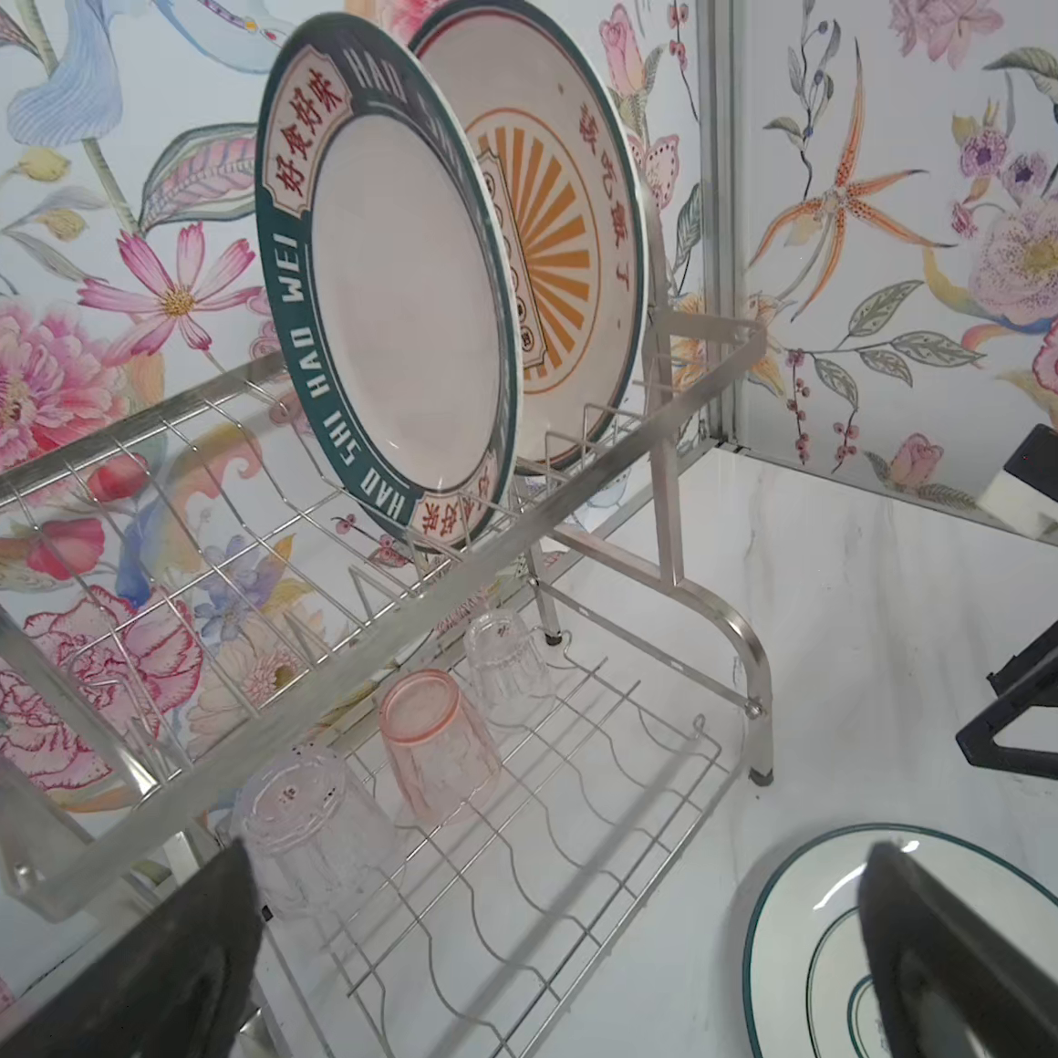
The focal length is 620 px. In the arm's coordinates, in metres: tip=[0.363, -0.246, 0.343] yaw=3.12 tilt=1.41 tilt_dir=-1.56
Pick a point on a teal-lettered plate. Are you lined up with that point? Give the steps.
Teal-lettered plate: pixel (393, 313)
Spot straight below the gripper: below the image
Offset right in the image ≈ -0.074 m
Offset up in the image ≈ 0.249 m
Image right, in the arm's axes = (cos(yaw), sin(yaw)) = (cos(3.12), sin(3.12)) = (-1.000, 0.022)
Image up, in the arm's axes = (-sin(yaw), cos(yaw)) = (-0.022, -1.000)
Move = offset right * image right + offset up * image up = -0.074 * (-1.000, 0.022) + 0.249 * (-0.022, -1.000) = (0.069, -0.251) m
New position = tip + move = (0.363, -0.246) + (0.069, -0.251) = (0.432, -0.497) m
Distance to move = sqrt(0.069^2 + (-0.251)^2) = 0.260 m
Lined up (within 0.02 m)? 0.260 >= 0.02, so no
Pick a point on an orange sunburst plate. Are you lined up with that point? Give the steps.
Orange sunburst plate: pixel (560, 238)
Spot straight below the gripper: below the image
Offset right in the image ≈ 0.009 m
Offset up in the image ≈ 0.261 m
Image right, in the arm's axes = (cos(yaw), sin(yaw)) = (cos(3.12), sin(3.12)) = (-1.000, 0.022)
Image up, in the arm's axes = (-sin(yaw), cos(yaw)) = (-0.022, -1.000)
Move = offset right * image right + offset up * image up = 0.009 * (-1.000, 0.022) + 0.261 * (-0.022, -1.000) = (-0.015, -0.261) m
New position = tip + move = (0.363, -0.246) + (-0.015, -0.261) = (0.348, -0.507) m
Distance to move = sqrt((-0.015)^2 + (-0.261)^2) = 0.261 m
Lined up (within 0.02 m)? 0.261 >= 0.02, so no
